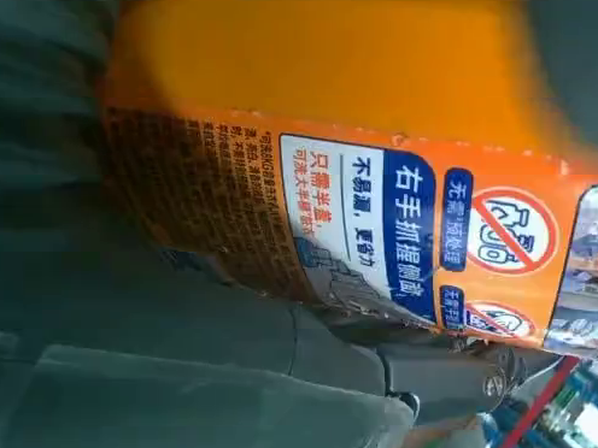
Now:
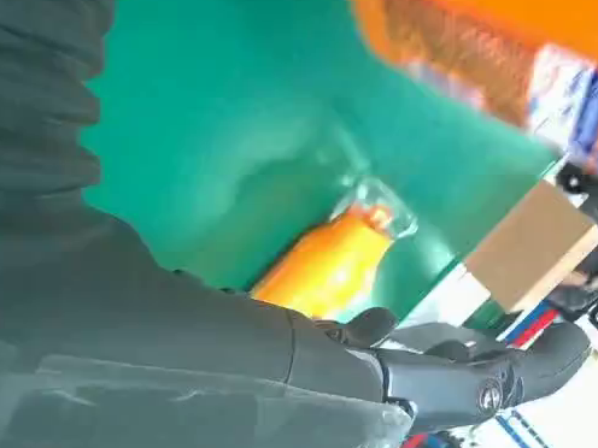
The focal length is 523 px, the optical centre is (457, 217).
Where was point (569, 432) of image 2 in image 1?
out of view
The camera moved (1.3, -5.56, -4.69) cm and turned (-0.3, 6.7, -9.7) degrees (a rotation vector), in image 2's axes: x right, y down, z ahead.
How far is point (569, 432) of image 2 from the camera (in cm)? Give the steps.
Match in image 1: out of view, so can't triangulate
Depth by eye: about 517.4 cm
